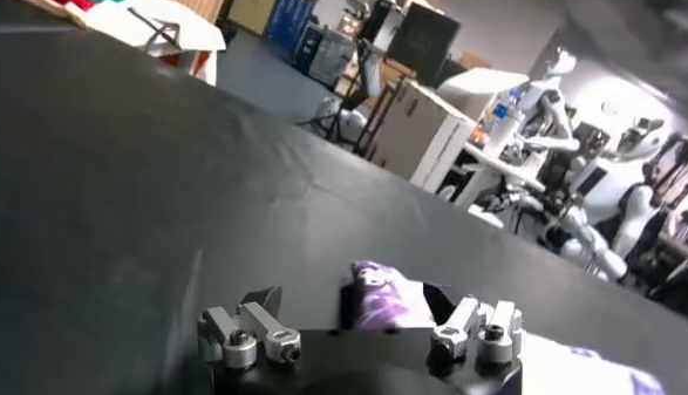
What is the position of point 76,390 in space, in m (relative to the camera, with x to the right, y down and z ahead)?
(-0.109, 0.079, 0.154)

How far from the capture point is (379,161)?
5.944 feet

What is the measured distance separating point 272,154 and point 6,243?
0.293 metres

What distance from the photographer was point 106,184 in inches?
10.70

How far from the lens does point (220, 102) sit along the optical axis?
0.525 metres

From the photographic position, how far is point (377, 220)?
0.444 metres

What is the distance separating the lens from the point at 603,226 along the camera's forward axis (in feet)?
6.380

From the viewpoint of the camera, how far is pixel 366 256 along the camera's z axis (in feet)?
1.192

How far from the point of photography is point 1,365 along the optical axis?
0.149 meters

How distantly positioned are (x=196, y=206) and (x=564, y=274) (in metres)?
0.587

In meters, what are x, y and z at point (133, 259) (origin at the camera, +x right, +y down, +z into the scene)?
(-0.125, 0.037, 0.226)

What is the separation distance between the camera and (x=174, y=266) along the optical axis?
0.776 ft

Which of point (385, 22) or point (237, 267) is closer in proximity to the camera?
point (237, 267)

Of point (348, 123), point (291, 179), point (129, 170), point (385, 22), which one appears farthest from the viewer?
point (348, 123)

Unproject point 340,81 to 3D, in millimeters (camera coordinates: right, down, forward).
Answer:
(-52, -1698, 5671)

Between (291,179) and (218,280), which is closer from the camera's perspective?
(218,280)

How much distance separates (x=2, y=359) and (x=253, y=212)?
19.9 cm

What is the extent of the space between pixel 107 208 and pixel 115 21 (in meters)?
0.530

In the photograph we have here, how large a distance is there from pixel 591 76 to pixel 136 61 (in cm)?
683.4

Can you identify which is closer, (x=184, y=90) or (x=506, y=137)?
(x=184, y=90)

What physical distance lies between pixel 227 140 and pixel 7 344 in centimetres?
30.9

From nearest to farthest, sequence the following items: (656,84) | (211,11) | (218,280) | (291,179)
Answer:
1. (218,280)
2. (291,179)
3. (211,11)
4. (656,84)

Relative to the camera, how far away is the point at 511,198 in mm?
2272
